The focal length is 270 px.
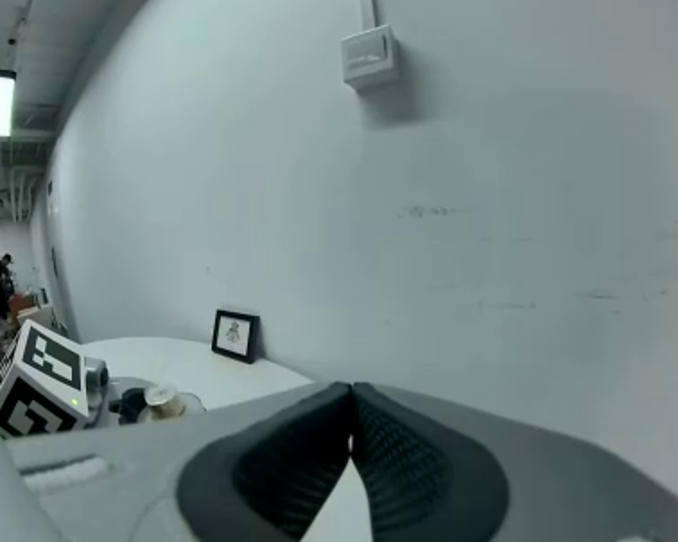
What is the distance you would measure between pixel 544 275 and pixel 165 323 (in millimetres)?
1097

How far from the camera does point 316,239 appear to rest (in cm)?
51.6

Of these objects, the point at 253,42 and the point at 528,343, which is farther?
the point at 253,42

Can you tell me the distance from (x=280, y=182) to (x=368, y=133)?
208 mm

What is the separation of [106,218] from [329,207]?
1259 mm

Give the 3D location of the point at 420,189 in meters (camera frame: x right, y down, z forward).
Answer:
(0.130, -0.129, 0.405)

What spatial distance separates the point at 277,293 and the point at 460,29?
61.2cm

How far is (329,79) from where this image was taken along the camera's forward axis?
17.29 inches

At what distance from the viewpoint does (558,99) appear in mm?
276

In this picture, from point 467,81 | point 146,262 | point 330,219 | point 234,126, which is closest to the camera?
point 467,81

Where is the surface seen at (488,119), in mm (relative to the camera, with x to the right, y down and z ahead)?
(223, -224, 333)

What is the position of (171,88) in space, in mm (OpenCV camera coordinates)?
(-547, -570, 684)

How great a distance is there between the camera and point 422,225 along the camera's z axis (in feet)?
1.361

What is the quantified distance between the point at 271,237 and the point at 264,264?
6.5 cm

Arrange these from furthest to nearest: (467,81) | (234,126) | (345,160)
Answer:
(234,126)
(345,160)
(467,81)

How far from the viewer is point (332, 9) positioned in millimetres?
402

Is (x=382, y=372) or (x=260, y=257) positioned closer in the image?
(x=382, y=372)

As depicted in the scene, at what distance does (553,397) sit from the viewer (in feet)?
1.158

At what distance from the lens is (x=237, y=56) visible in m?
0.534

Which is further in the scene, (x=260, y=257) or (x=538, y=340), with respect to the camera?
(x=260, y=257)

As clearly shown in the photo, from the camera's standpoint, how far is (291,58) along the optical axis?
46.7cm

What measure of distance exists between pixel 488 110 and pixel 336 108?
0.265 meters

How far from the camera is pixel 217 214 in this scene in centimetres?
64.7
